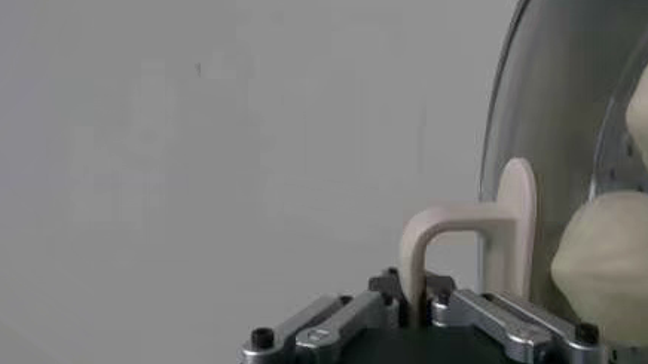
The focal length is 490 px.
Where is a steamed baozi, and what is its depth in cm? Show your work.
Pixel: (621, 266)
Edge pixels: (622, 192), (622, 342)
Apparent span = 342 - 192 = 150 px
Physical span ≈ 7.1 cm
Distance from the camera = focal length × physical span / apparent span = 490 × 7.1 / 150 = 23.2 cm
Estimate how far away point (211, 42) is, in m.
0.465
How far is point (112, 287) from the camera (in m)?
0.493
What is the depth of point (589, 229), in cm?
24.0
